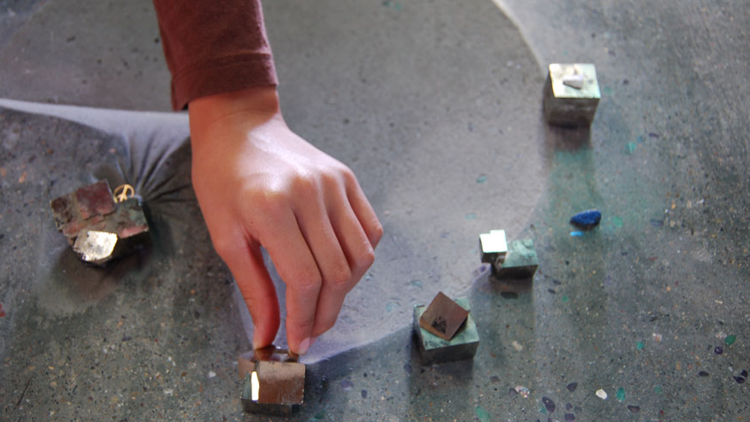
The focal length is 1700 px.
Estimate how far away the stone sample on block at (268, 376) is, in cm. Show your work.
Edges: (272, 346), (272, 415)
Actual span ≈ 3.8 cm
Apparent span = 415 - 346 = 69 px
Distance = focal length · actual span / apparent span = 1700 · 3.8 / 69 = 93.6 cm
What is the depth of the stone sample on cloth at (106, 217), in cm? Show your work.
Edges: (60, 233), (141, 198)
Actual span ≈ 5.1 cm
Apparent span = √((141 - 60)² + (233 - 198)²) = 88 px
Distance = focal length · actual span / apparent span = 1700 · 5.1 / 88 = 98.5 cm
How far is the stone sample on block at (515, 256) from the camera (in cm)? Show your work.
Edges: (491, 264), (538, 264)
Actual span ≈ 2.7 cm
Apparent span = 538 - 491 = 47 px
Distance = focal length · actual span / apparent span = 1700 · 2.7 / 47 = 97.7 cm
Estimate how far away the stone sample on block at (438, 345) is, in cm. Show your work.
Edges: (415, 339), (477, 328)
Actual span ≈ 3.5 cm
Apparent span = √((477 - 415)² + (339 - 328)²) = 63 px
Distance = focal length · actual span / apparent span = 1700 · 3.5 / 63 = 94.4 cm
